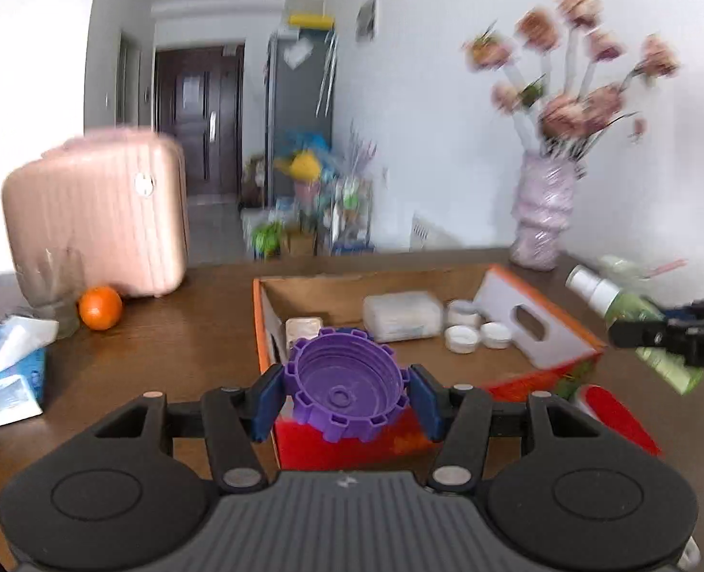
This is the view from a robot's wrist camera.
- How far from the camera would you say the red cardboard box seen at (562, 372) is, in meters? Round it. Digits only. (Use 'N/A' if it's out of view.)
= 0.3
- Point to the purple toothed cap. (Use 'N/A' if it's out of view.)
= (346, 391)
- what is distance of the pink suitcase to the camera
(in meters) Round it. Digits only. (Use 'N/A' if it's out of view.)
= 0.4
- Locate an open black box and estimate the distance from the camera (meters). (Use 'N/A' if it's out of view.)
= N/A
